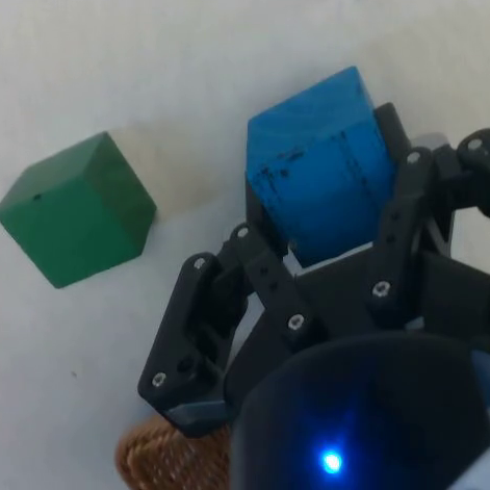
Hey, how wide's the green cube located at [79, 211] (m)? Tell me briefly. -> 0.066 meters, roughly.
What depth does the camera see the green cube located at [79, 211] at (m)? Answer in a sentence. -> It's roughly 0.289 meters from the lens.
How far back from the lens is the wicker basket located at [155, 458] (m)? Answer in a sentence. -> The wicker basket located at [155, 458] sits about 0.390 meters away.
